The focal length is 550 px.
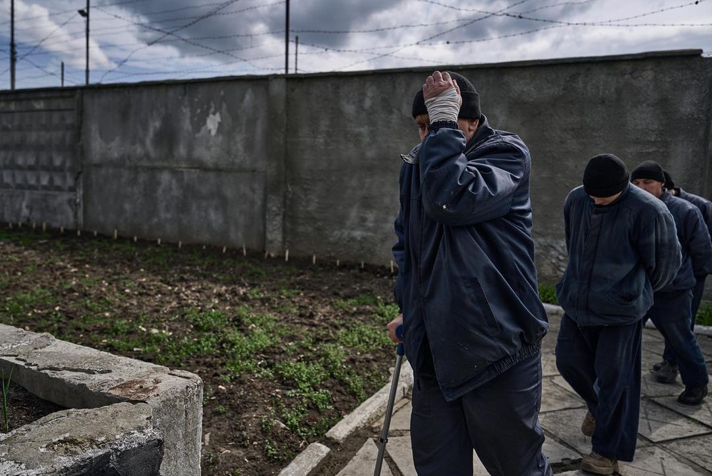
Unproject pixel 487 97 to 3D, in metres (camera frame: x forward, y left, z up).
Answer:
(7.48, -1.79, 1.91)

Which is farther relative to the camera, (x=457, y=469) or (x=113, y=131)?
(x=113, y=131)

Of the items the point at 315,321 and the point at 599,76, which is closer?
the point at 315,321

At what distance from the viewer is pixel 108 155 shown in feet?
34.4

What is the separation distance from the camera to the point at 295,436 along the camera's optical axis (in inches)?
137

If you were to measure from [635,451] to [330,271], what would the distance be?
5.32 m

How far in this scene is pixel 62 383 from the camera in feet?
8.47

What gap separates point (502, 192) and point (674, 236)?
6.17 feet

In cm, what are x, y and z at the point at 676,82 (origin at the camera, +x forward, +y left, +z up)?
(652, -380, 184)

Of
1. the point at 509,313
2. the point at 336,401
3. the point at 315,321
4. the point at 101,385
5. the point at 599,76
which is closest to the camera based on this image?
the point at 509,313

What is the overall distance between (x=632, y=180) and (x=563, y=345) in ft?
4.91

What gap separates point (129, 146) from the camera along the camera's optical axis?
10250 millimetres

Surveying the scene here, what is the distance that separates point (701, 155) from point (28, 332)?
7.00m

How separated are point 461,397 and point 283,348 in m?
2.95

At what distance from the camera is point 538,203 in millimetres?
7324

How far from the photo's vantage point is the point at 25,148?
11.5 meters

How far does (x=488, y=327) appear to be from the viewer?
6.49 feet

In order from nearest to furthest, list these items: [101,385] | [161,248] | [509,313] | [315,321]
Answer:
[509,313], [101,385], [315,321], [161,248]

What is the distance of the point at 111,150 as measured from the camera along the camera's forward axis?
1045 cm

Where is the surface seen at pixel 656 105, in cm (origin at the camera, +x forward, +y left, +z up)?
(663, -362, 159)

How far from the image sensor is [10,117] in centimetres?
1177

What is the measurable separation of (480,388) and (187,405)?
1.34 meters

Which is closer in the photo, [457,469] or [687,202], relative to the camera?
[457,469]
